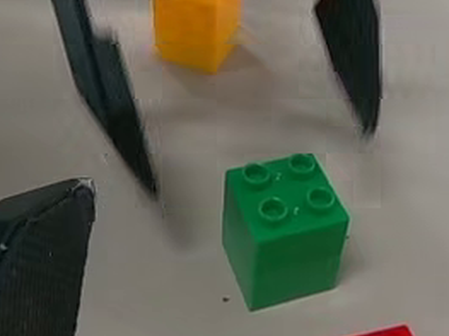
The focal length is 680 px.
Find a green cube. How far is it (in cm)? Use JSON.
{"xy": [284, 219], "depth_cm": 19.3}
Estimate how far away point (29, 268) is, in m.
0.075
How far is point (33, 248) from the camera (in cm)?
7.6
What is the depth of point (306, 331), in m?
0.205
